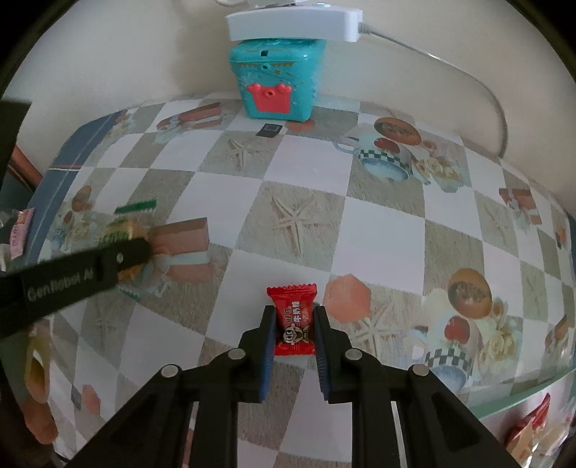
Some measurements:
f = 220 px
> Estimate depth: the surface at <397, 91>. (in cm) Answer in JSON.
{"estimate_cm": 18.3}
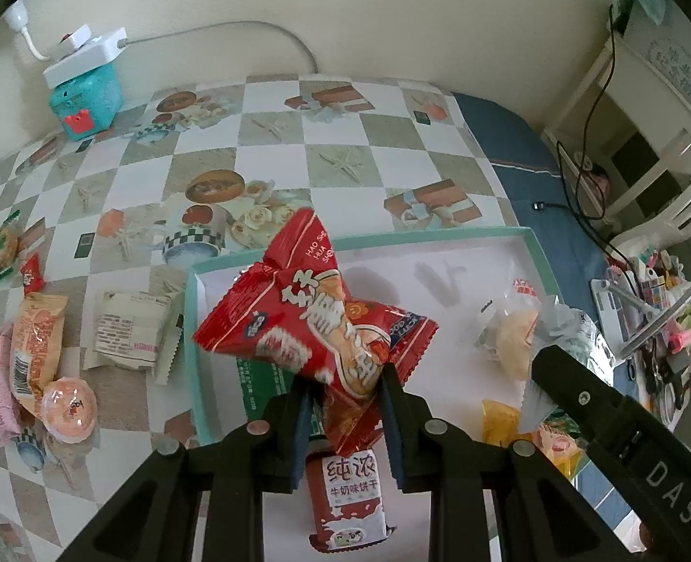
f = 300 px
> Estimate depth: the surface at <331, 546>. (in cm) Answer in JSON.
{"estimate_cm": 11.8}
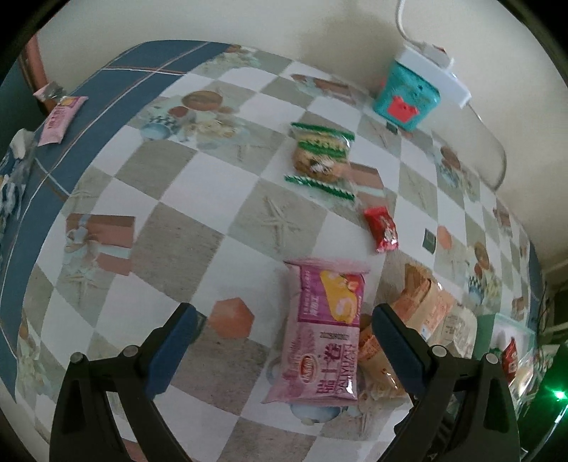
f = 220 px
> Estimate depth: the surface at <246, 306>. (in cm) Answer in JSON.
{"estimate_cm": 14.9}
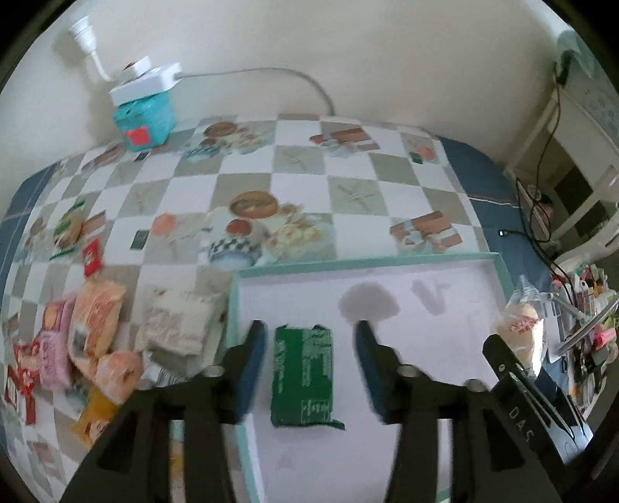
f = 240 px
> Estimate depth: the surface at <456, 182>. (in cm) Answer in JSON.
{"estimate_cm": 30.7}
